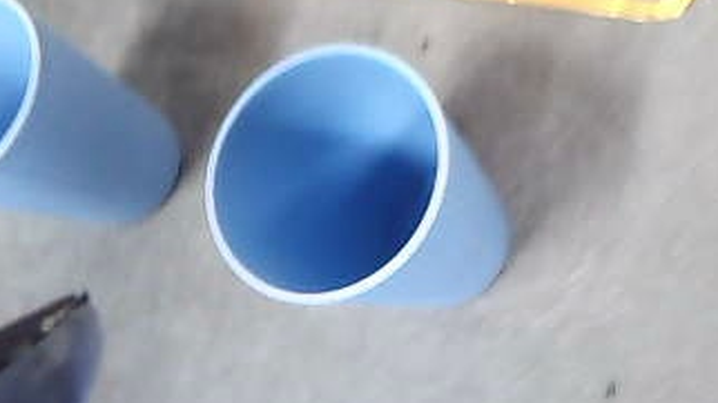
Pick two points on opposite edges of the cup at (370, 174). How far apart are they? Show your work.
Physical size ≈ 9.3 cm
Opposite edges: (208, 172), (487, 177)
Size in the image = sqrt((487 - 208)^2 + (177 - 172)^2) = 279 px
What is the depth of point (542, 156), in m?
0.40
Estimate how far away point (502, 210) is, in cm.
38.9
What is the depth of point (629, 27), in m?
0.40
